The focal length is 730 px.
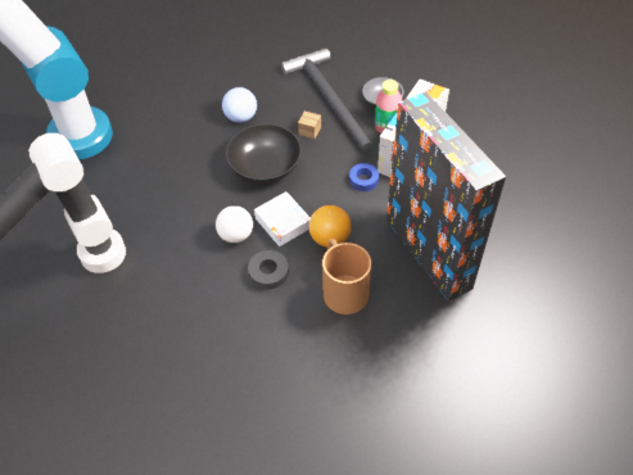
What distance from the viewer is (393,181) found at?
1267mm

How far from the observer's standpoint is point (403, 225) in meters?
1.305

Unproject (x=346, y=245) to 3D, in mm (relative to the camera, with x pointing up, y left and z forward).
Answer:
(-14, -50, 1222)

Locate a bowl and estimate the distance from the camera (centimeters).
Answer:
[263, 153], 147.2 centimeters

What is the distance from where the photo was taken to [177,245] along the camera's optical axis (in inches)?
52.96

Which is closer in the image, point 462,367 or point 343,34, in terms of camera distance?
point 462,367

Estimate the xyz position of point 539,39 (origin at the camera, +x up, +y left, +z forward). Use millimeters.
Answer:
(459, -517, 1674)

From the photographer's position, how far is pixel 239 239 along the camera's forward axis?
131.4 centimetres

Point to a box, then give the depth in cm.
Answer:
(441, 194), 112.3 cm

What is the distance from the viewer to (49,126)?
1.485 m

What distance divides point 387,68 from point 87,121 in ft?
2.156

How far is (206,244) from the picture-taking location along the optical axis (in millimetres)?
1346

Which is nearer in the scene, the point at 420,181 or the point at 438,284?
the point at 420,181

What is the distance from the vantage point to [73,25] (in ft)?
5.690

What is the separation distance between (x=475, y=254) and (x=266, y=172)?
0.472 m

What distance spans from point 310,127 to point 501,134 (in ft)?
1.299

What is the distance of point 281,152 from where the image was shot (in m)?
1.470

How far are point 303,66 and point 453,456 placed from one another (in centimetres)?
90.4
